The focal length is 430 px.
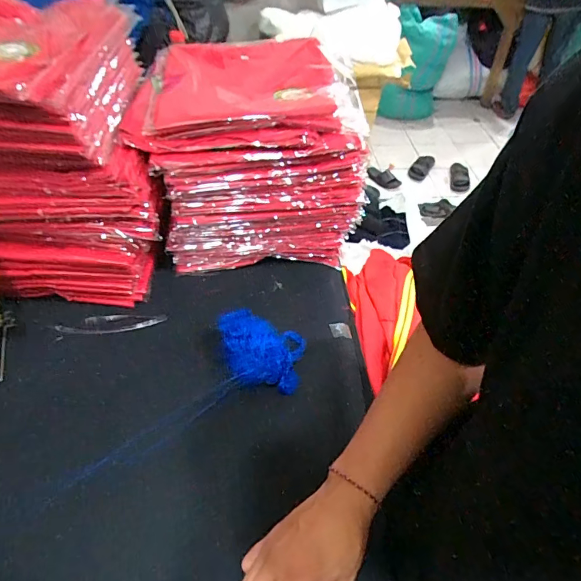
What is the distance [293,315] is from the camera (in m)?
0.663

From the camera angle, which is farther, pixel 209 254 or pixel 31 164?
pixel 209 254

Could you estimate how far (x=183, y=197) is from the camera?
611mm

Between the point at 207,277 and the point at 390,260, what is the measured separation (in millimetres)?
509

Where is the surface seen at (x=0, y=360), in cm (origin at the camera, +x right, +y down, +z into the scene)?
(-39.4, 9.5, 58.4)

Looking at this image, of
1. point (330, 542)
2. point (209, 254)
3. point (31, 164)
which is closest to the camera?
point (330, 542)

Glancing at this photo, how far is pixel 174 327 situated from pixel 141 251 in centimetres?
12.2

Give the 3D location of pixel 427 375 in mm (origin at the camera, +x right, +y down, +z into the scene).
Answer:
(134, 83, 420)

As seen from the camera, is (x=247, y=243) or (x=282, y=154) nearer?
(x=282, y=154)

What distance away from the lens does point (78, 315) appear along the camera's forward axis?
63.8cm

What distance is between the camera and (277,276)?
2.337 feet

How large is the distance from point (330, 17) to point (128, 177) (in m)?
1.035

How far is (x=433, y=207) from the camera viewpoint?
230.3 centimetres

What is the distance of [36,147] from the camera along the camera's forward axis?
512 mm

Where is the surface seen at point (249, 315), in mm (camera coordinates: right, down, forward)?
(-57, 35, 595)

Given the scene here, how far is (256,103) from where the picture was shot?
0.596m

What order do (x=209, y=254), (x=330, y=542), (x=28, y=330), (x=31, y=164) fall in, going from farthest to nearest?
1. (x=209, y=254)
2. (x=28, y=330)
3. (x=31, y=164)
4. (x=330, y=542)

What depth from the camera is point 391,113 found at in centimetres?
269.8

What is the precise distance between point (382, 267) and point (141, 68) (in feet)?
2.128

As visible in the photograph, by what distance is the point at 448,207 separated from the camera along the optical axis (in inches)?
91.23

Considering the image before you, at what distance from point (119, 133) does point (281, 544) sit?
0.531 meters

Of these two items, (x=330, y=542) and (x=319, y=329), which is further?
(x=319, y=329)

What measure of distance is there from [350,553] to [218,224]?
45.7 cm
